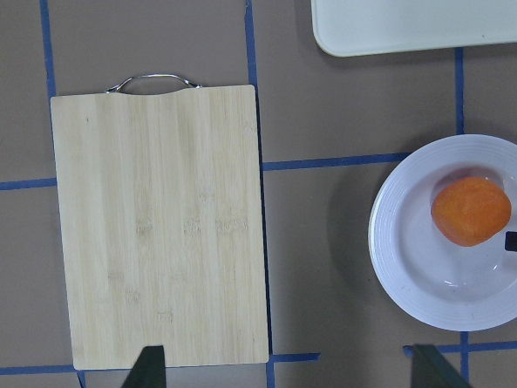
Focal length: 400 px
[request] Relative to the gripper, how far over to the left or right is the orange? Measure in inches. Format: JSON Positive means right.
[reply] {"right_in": 8.2}
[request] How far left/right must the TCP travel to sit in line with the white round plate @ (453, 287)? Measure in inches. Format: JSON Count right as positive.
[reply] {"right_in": 8.8}
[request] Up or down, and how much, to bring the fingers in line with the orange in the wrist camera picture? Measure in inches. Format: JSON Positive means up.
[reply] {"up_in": 1.2}
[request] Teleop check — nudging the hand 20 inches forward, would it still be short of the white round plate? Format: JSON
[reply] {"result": false}
